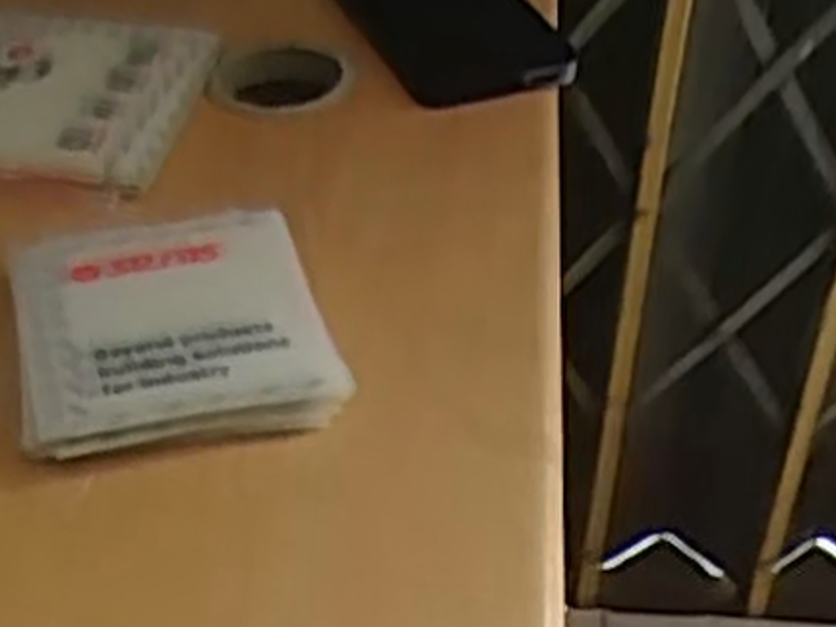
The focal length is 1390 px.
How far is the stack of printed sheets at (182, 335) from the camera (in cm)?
48.8
